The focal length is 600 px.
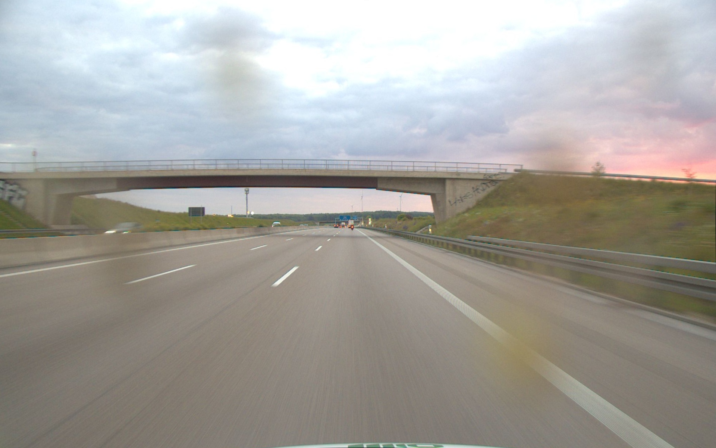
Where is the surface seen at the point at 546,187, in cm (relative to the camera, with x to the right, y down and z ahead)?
(1923, -331, 6335)

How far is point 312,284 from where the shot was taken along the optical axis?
1474 cm

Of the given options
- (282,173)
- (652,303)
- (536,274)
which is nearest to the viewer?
(652,303)

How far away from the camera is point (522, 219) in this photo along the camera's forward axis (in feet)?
123

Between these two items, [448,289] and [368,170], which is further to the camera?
[368,170]

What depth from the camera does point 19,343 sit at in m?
7.39

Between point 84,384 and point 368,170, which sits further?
point 368,170

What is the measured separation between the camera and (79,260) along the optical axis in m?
22.0

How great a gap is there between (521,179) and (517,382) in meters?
60.9

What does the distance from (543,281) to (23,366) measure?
13.3 meters

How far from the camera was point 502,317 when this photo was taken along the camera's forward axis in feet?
32.5

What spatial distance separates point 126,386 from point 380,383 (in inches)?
92.9

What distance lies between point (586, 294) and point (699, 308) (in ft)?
9.99

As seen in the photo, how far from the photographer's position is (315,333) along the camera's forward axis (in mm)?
8297

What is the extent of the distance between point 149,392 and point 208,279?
34.9 ft

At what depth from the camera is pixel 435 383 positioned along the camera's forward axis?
5.77 metres

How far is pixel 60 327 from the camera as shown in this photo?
335 inches

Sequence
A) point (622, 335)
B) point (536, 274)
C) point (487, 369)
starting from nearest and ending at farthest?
point (487, 369) < point (622, 335) < point (536, 274)

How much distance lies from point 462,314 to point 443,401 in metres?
4.99

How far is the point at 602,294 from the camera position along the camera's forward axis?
42.9 ft

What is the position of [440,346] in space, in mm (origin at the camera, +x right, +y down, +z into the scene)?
(960, 1506, 7545)

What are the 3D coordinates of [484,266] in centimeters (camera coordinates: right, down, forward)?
(435, 159, 2167)
